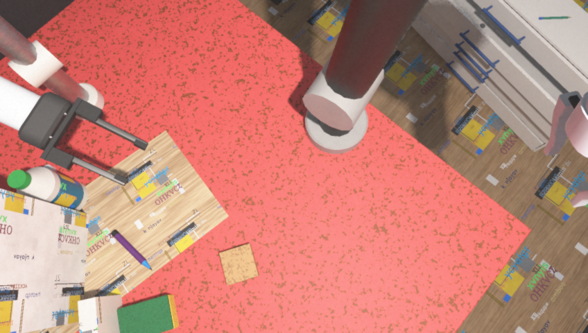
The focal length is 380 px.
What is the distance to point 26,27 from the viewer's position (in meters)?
0.844

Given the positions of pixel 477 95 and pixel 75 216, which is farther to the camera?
pixel 477 95

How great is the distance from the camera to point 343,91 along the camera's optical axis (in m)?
0.563

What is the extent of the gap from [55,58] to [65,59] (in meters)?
0.230

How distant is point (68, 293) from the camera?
661 millimetres

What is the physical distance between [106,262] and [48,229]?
13.5cm

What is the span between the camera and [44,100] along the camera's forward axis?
472 mm

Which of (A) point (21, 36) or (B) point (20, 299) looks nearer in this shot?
(B) point (20, 299)

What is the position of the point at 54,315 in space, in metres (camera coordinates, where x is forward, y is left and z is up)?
(0.618, 0.386, -0.239)

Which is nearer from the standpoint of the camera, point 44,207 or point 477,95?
point 44,207

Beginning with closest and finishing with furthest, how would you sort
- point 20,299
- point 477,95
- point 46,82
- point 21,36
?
1. point 20,299
2. point 21,36
3. point 46,82
4. point 477,95

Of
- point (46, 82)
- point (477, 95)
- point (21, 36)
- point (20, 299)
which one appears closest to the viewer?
point (20, 299)

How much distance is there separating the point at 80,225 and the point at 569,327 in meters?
1.579

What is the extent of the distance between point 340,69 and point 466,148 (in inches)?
47.55

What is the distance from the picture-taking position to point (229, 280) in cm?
68.9

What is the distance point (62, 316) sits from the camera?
0.638 m

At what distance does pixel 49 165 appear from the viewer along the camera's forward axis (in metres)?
0.765

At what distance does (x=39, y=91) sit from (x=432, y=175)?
843 millimetres

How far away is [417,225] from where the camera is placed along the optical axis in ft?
2.394

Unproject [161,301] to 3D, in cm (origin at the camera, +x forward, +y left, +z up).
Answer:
(66.9, 23.0, -23.5)

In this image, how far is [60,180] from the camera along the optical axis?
2.219ft

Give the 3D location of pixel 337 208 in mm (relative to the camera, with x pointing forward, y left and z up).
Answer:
(742, -84, -81)

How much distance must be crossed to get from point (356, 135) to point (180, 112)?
1.205ft
